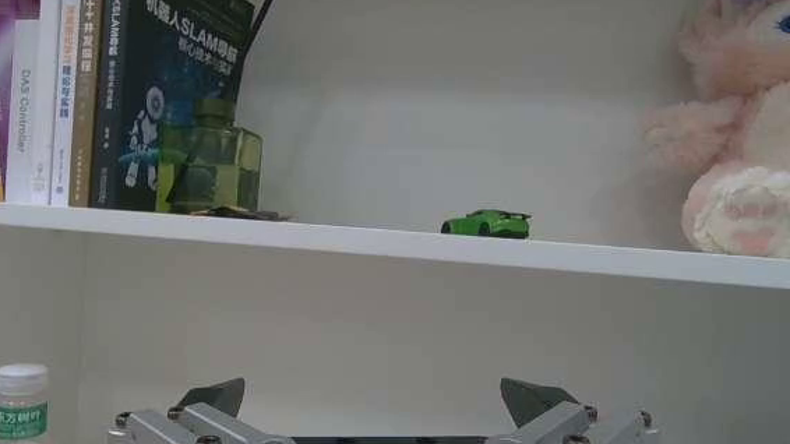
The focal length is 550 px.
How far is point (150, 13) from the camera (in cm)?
49.4
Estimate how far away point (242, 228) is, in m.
0.40
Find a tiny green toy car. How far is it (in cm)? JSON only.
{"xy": [485, 221], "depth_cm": 42.1}
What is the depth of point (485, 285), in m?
0.59
